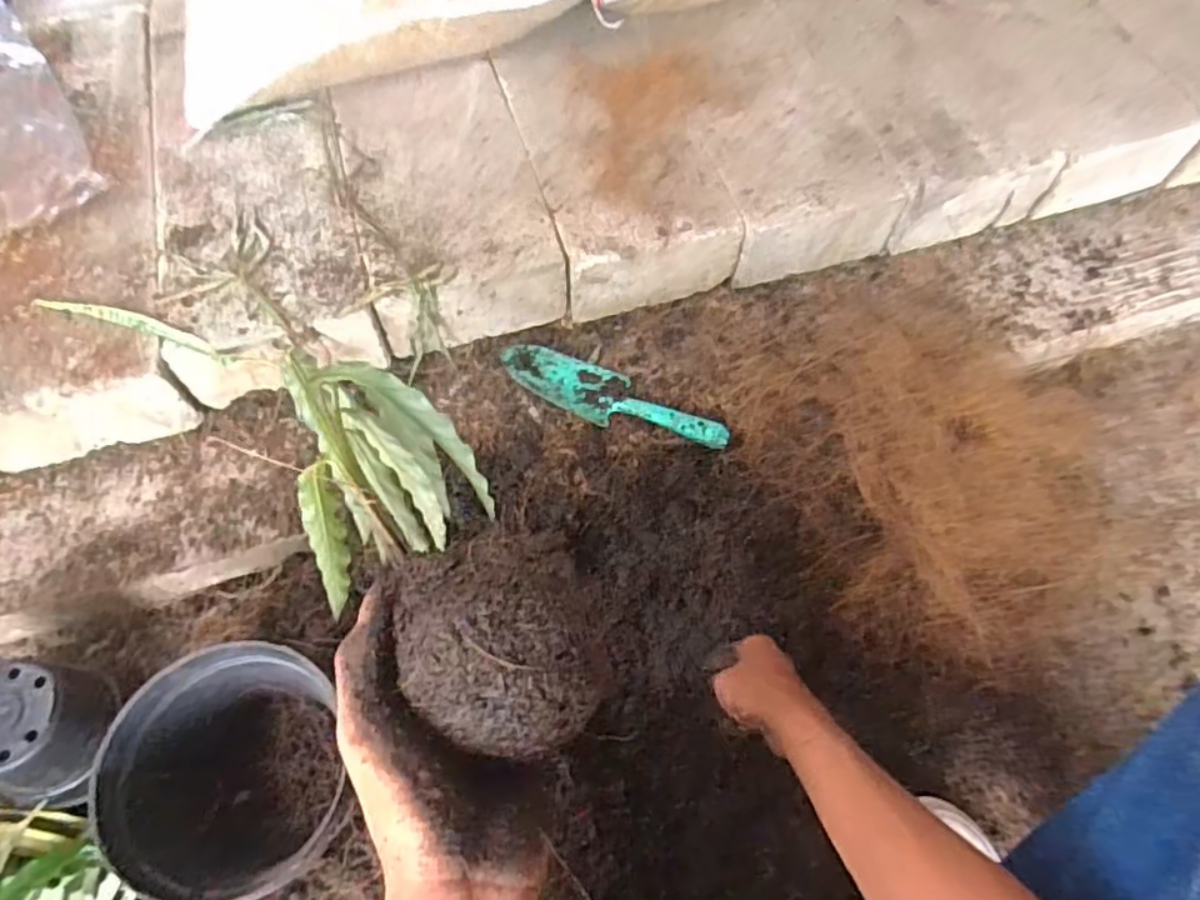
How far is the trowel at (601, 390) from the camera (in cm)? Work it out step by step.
Opposite edges: (500, 356), (726, 446)
Actual size: about 26.3 cm
Apparent size = sqrt((726 - 500)^2 + (446 - 356)^2) = 243 px
Focal length: about 720 px
Depth = focal length * actual size / apparent size = 720 * 26.3 / 243 = 77.9 cm
